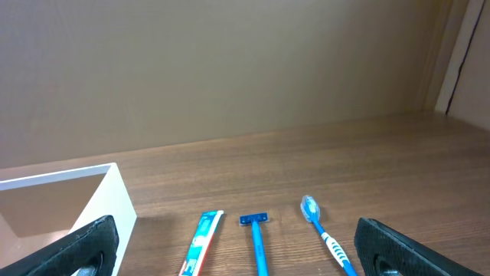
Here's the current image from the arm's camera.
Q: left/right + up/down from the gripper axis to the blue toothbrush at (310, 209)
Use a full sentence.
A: It's 9.2cm to the right and 16.1cm down in the gripper's frame.
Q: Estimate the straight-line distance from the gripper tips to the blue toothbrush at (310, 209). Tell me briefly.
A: Around 27.1cm to the blue toothbrush at (310, 209).
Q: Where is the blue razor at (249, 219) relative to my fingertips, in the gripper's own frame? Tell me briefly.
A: It's 0.8cm to the right, 18.2cm down and 20.1cm forward.
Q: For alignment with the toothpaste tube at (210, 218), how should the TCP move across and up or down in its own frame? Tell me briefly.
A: Move 4.8cm to the left and 18.2cm down.
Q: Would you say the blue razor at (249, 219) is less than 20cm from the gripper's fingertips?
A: no
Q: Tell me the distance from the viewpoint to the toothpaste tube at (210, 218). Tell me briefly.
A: Roughly 35.6cm.
